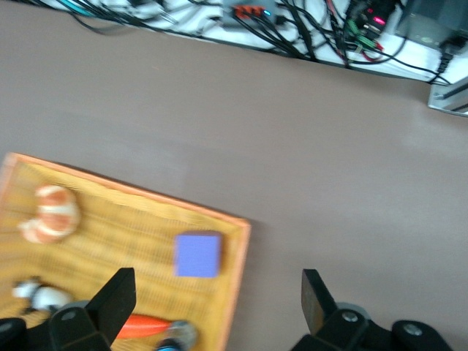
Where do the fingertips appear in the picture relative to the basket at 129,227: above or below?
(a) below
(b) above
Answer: a
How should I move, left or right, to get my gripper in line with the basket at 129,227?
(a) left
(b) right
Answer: a
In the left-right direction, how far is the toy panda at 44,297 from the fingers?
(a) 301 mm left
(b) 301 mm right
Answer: a
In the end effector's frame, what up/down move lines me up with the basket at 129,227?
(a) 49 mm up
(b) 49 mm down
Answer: b
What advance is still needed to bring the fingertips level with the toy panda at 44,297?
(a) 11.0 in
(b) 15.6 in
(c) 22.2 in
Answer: a
